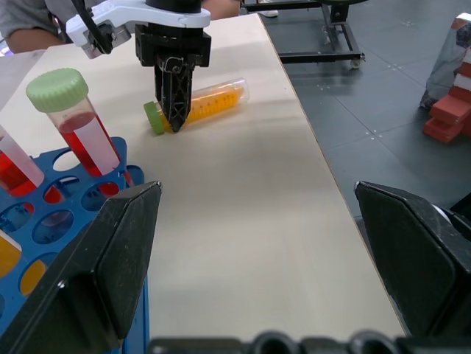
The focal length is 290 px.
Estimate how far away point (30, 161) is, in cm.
22.1
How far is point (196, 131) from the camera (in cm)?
32.3
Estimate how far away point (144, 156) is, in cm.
30.5
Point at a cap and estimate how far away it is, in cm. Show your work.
Location: (59, 88)
Edge pixels: (33, 103), (82, 76)
Size in the image = sqrt((82 - 33)**2 + (103 - 76)**2) = 56 px
Physical size ~ 3.4 cm
Depth = focal length * physical size / size in the image = 290 * 3.4 / 56 = 17.6 cm
